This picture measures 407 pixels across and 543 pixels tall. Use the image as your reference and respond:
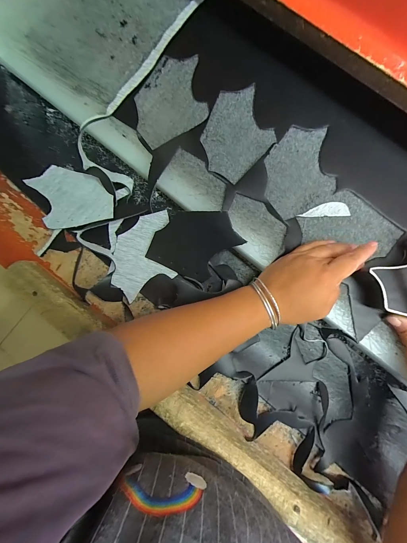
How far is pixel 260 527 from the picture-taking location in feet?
0.540

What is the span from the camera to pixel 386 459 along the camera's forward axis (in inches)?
12.62

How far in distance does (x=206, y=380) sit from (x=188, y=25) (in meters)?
0.505

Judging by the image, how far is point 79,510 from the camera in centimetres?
12.7

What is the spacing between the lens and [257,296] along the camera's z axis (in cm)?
27.1

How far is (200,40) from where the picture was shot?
1.101ft

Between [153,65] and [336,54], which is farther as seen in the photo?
[153,65]

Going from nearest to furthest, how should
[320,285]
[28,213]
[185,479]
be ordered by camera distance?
[185,479] < [320,285] < [28,213]

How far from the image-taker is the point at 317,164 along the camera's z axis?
323mm

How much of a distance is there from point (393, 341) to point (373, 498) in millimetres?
208

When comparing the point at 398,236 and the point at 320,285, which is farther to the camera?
the point at 398,236

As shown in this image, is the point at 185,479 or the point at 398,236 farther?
the point at 398,236

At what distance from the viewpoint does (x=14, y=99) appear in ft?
1.230

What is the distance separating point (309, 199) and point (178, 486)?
0.337 m

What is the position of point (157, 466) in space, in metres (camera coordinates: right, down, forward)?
(-0.034, 0.146, 0.175)

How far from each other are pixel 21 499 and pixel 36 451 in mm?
23

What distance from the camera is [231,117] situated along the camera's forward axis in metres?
0.331

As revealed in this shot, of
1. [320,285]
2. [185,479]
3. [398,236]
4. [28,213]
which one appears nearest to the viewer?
[185,479]

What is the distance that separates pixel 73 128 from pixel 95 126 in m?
0.068

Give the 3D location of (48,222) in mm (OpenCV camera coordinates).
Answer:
(-224, -71, 338)

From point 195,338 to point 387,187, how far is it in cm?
32.6

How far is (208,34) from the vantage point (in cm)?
33.6

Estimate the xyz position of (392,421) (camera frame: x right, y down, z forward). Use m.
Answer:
(0.272, 0.216, 0.337)
